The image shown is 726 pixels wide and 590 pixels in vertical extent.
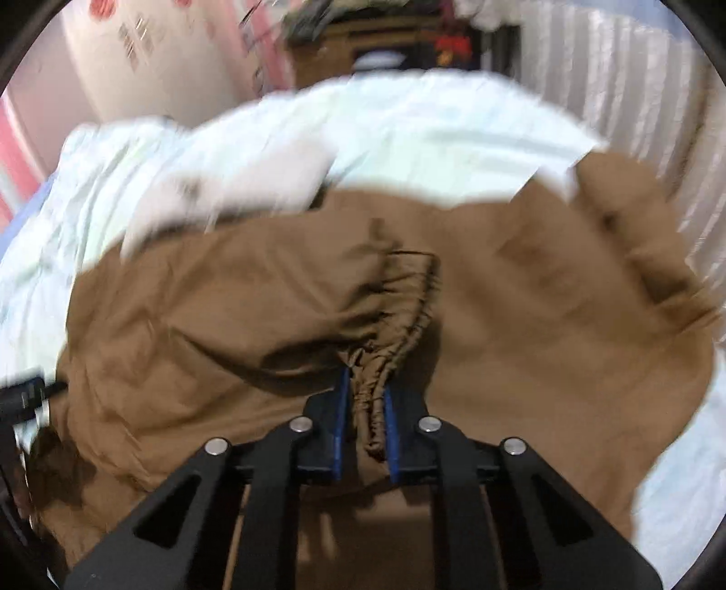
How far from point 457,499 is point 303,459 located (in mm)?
43

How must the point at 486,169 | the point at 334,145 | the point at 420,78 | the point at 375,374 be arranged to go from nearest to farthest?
1. the point at 375,374
2. the point at 486,169
3. the point at 334,145
4. the point at 420,78

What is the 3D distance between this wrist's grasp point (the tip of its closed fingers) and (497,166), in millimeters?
284

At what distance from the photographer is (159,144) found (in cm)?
56.4

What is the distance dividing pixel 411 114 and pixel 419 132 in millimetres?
78

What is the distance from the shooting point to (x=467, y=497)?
0.163ft

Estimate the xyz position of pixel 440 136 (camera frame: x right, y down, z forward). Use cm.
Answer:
(10.4, -22.4, 32.6)

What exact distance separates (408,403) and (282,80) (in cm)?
255.2

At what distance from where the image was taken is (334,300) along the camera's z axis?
11.9 centimetres

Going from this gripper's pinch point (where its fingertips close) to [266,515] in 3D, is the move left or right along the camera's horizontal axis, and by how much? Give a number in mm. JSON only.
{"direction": "left", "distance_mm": 23}

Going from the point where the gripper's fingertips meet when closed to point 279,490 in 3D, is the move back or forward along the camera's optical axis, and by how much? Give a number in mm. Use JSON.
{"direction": "back", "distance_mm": 76}

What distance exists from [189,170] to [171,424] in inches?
21.03

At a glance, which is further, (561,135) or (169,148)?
(169,148)

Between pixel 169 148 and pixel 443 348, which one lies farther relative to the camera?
pixel 169 148

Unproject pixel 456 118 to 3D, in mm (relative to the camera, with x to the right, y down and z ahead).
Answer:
(145, -285, 354)

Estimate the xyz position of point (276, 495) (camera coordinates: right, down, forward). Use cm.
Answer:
(-2.1, 4.7, 5.1)

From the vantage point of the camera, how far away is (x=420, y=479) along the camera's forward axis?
65mm

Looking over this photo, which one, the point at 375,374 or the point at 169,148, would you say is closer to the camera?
the point at 375,374

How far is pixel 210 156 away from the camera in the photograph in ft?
1.503

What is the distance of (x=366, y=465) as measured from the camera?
0.323 ft

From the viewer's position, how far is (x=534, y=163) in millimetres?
267

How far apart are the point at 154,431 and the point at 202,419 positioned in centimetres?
4.4

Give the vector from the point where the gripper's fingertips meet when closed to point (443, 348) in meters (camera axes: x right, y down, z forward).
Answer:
(0.040, -0.011, 0.011)

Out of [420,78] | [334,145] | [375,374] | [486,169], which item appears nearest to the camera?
[375,374]

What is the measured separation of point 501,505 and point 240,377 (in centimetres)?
12.6

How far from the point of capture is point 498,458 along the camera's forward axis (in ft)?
0.214

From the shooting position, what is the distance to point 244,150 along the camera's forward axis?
42.9 cm
